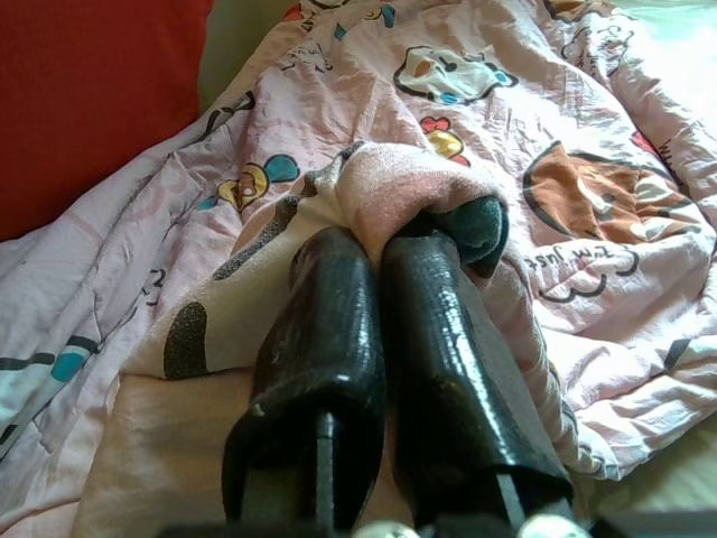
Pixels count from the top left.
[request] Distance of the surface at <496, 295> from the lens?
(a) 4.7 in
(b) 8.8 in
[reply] a
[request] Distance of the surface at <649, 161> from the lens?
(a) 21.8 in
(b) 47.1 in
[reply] a
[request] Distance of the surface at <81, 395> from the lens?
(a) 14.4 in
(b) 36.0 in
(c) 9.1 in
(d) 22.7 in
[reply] a
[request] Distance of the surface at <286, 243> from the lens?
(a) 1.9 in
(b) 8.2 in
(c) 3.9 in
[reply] c
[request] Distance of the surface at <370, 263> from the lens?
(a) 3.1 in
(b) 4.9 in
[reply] a
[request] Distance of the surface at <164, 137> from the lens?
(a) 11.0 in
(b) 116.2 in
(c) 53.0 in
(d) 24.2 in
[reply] d
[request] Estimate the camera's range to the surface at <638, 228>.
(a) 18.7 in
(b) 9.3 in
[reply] a
